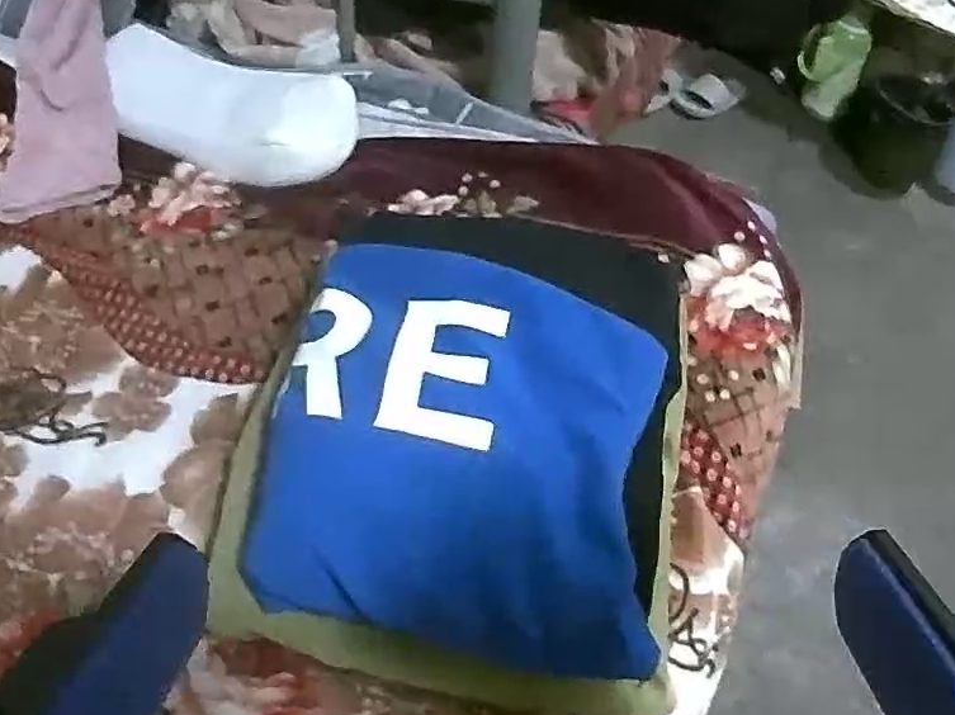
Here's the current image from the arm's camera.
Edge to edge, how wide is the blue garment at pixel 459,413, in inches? 9.2 inches.
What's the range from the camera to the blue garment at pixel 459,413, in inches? 19.4 inches.
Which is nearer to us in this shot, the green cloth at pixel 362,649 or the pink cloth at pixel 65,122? The green cloth.
